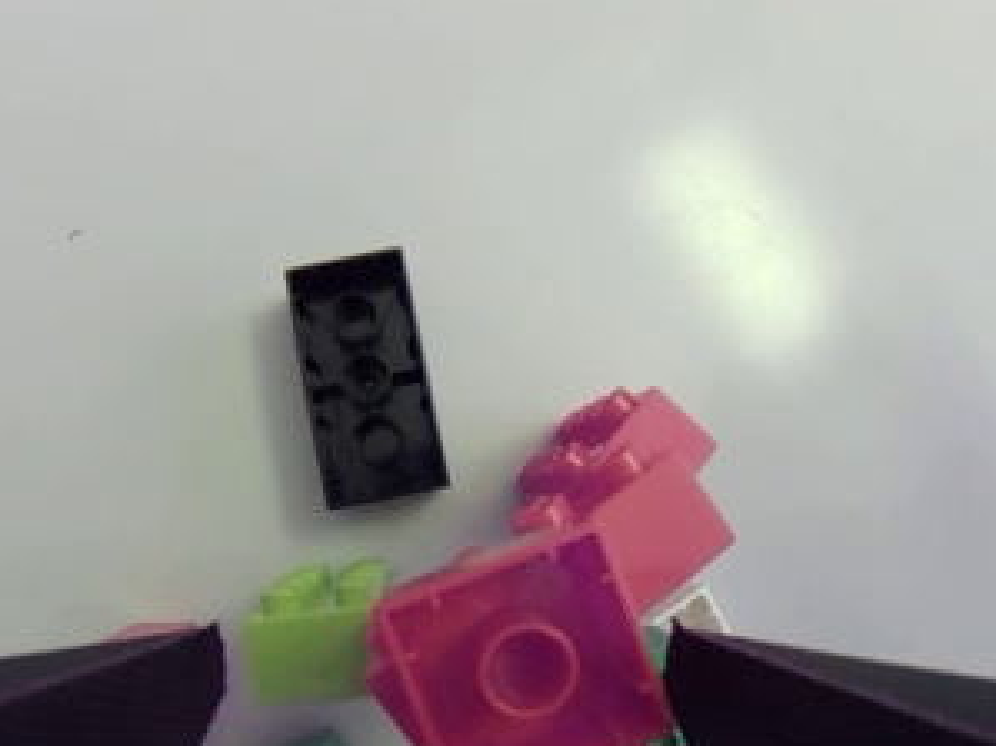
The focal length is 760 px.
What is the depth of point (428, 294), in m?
0.214
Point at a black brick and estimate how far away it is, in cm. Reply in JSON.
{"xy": [368, 381], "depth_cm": 19.4}
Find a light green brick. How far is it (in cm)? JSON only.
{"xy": [308, 627], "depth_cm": 14.7}
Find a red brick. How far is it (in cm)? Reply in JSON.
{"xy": [524, 671], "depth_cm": 9.7}
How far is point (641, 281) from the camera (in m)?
0.216
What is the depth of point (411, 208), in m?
0.216
